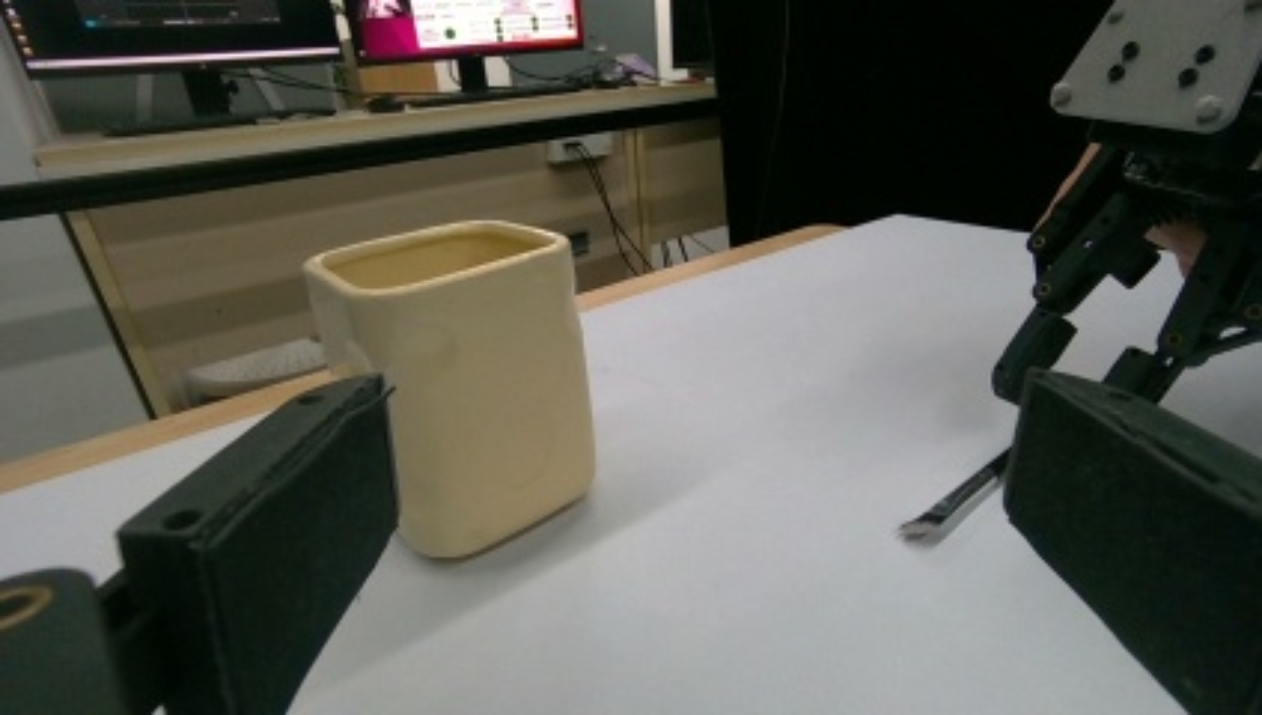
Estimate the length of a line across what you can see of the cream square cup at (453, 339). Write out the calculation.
Physical size ≈ 13.4 cm
Opposite edges: (430, 227), (497, 544)
Apparent size = √((497 - 430)² + (544 - 227)²) = 324 px
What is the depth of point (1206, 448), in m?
0.066
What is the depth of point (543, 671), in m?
0.197
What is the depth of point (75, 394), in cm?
114.6
